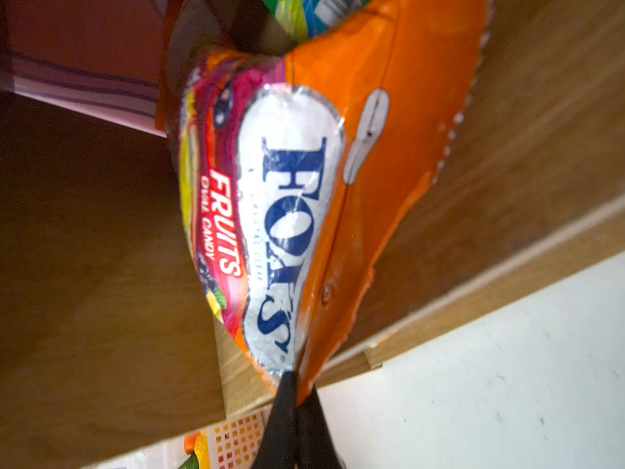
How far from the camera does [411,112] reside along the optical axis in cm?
7.0

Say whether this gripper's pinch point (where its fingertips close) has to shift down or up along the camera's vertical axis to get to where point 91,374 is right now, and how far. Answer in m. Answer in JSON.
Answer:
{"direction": "down", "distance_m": 0.021}

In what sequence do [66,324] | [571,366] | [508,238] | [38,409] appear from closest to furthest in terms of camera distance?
[508,238]
[38,409]
[66,324]
[571,366]

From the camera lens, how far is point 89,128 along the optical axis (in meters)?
0.220

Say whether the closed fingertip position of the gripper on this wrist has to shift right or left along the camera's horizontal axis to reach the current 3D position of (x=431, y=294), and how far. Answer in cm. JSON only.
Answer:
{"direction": "right", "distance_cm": 4.1}

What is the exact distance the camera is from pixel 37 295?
14.0 centimetres

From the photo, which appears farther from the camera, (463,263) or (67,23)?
(67,23)

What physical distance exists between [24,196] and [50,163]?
0.035 meters

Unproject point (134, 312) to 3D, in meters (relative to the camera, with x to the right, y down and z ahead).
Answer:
(-0.117, 0.048, 0.165)

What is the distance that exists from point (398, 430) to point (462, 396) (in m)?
0.077

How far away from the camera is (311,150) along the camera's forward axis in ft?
0.236

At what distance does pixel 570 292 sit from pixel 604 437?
0.257 feet

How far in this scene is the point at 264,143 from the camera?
7.3 cm

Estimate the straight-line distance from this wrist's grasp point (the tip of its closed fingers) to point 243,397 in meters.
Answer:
0.075

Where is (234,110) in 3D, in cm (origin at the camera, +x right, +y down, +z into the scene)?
(-2.3, -3.4, 7.4)

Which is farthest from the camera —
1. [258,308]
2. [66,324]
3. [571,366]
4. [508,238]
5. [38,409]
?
[571,366]

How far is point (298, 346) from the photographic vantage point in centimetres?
9.1

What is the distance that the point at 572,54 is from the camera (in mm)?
59

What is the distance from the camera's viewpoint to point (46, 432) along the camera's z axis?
11.6 cm

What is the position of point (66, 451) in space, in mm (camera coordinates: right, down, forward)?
(-116, 96, 116)

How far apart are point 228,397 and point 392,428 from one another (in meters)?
0.187

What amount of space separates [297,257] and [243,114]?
0.043 meters

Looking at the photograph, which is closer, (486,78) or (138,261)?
(486,78)

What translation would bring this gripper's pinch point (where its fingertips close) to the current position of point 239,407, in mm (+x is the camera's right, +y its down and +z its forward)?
(-36, 45, 58)

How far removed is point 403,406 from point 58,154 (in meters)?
0.363

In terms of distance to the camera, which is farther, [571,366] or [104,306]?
[571,366]

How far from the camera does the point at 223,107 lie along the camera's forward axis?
3.05 inches
